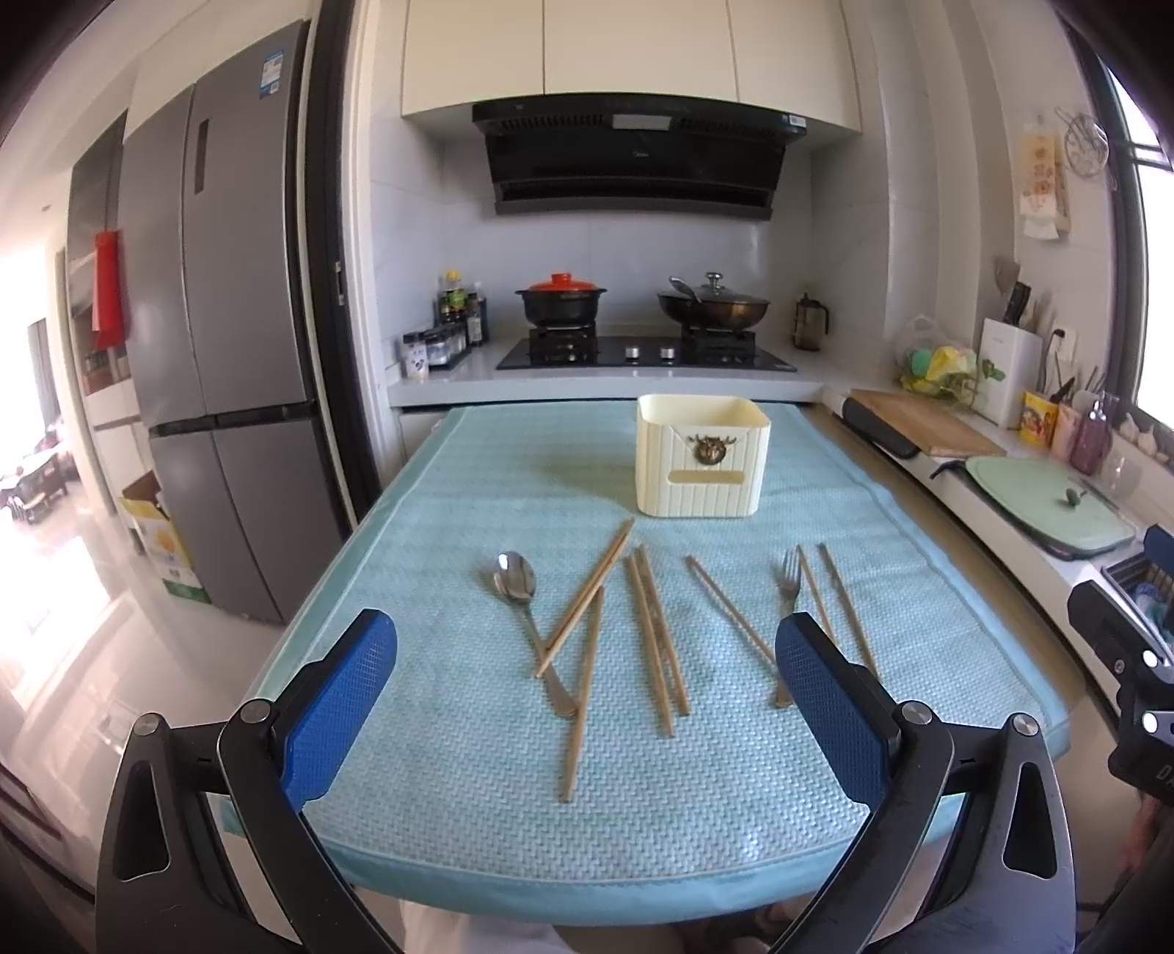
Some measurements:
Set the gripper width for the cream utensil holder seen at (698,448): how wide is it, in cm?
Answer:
Around 16.1 cm across.
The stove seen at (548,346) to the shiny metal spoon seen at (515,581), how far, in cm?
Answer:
~87.0 cm
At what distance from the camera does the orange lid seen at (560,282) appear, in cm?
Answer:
Somewhere near 114.5 cm.
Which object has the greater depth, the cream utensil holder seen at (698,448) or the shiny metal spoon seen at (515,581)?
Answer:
The cream utensil holder is further away.
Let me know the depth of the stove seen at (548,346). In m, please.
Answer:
Estimated at 1.173 m.
